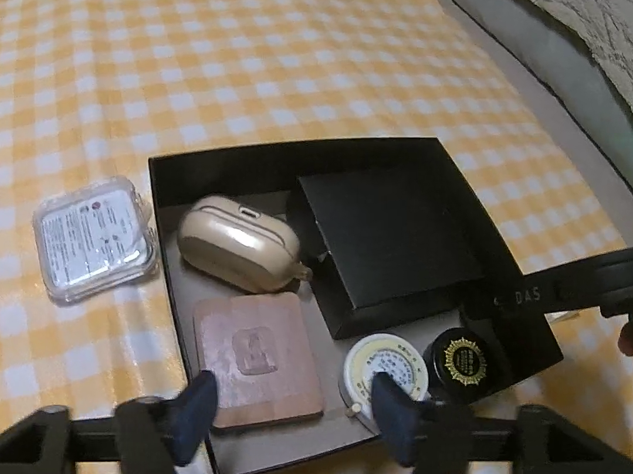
If someone dragged the flat wooden block near (258,361) to the grey cushion near (558,17), would that drag bring the object closer to the camera or farther from it?
Farther.

To reach the grey cushion near (558,17), which way would the flat wooden block near (258,361) need to slide across the image, right or left?
Right.

In the picture, would the small black box near (388,244) be moved right or left to get to the flat wooden block near (258,361)?
Left.

